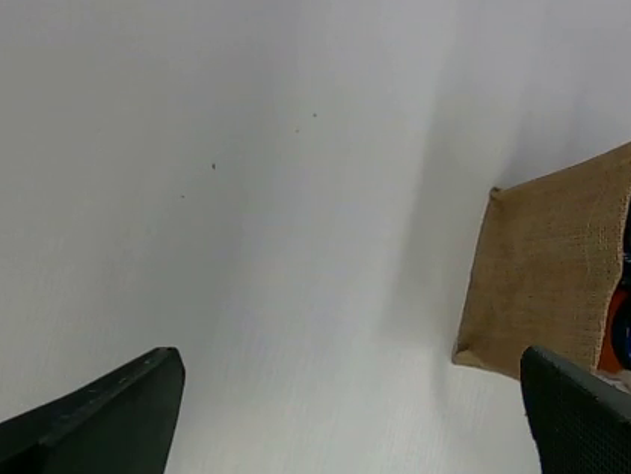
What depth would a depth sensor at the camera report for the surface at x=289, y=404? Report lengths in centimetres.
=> around 41.7 cm
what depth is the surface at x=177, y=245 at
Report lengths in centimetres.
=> around 41.7 cm
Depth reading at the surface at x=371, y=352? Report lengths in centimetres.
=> around 42.9 cm
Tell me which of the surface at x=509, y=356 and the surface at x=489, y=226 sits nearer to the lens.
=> the surface at x=509, y=356
